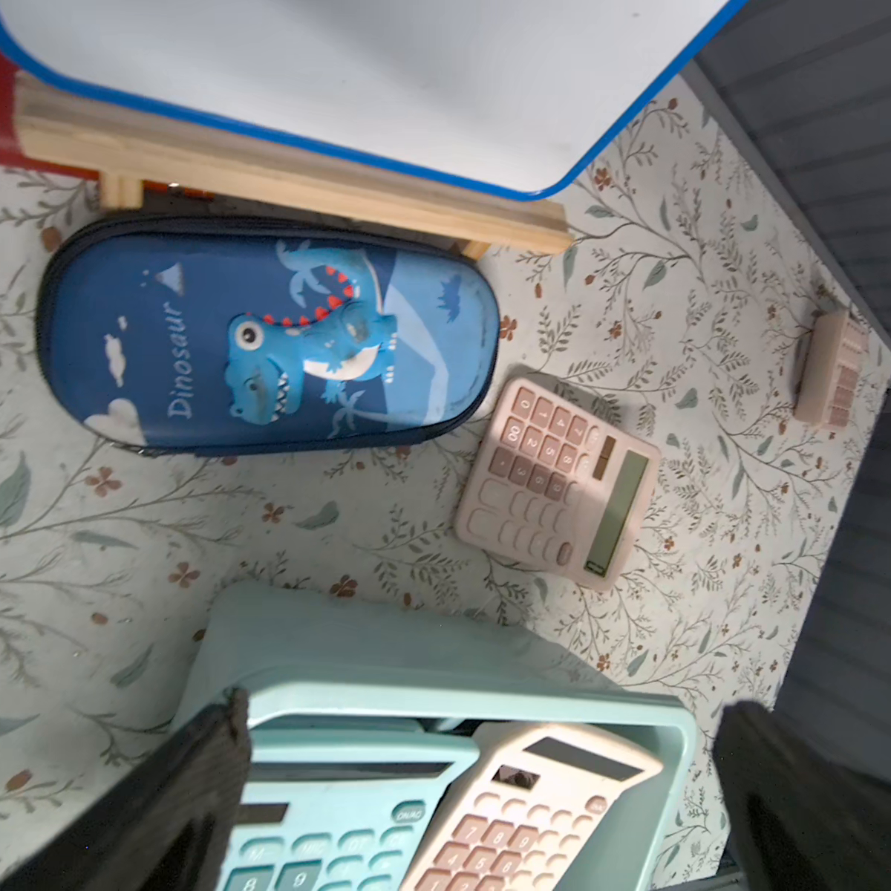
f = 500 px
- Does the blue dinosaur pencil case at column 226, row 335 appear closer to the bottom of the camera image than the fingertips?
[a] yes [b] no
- [b]
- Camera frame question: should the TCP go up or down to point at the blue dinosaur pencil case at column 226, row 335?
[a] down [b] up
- [b]
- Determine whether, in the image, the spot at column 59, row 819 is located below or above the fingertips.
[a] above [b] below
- [b]
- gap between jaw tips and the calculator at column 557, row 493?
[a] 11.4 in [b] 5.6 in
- [a]
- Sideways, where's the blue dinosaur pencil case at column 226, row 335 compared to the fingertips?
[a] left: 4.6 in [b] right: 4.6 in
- [a]
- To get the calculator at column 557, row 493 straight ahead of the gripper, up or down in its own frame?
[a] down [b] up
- [a]
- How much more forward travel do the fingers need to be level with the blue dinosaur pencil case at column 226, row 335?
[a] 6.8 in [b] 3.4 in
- [a]
